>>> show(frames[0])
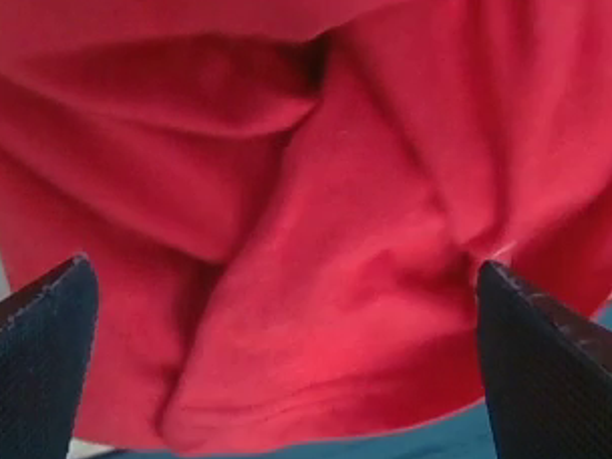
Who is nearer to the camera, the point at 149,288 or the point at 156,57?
the point at 156,57

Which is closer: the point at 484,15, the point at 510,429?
the point at 510,429

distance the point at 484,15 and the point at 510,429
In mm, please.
112 millimeters

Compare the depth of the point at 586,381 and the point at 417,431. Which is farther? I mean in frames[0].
the point at 417,431

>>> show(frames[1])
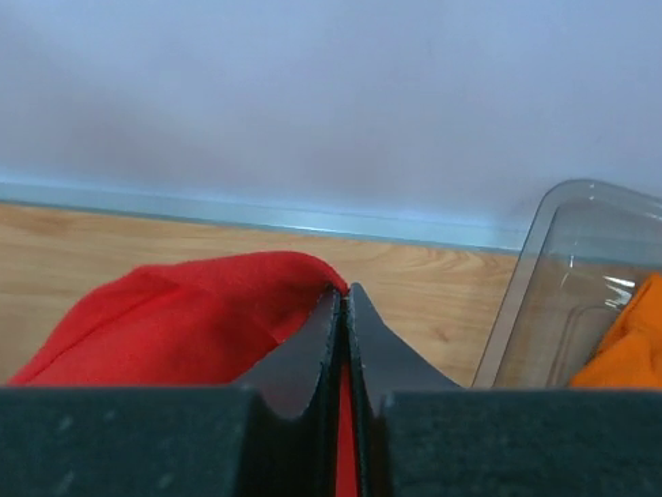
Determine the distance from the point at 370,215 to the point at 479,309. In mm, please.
144 millimeters

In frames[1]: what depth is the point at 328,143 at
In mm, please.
456 millimeters

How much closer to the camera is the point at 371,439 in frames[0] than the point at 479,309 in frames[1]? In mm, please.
141 millimeters

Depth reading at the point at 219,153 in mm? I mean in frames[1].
501 millimeters

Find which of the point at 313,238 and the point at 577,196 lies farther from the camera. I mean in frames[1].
the point at 313,238

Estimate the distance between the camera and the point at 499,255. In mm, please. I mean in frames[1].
524 millimeters

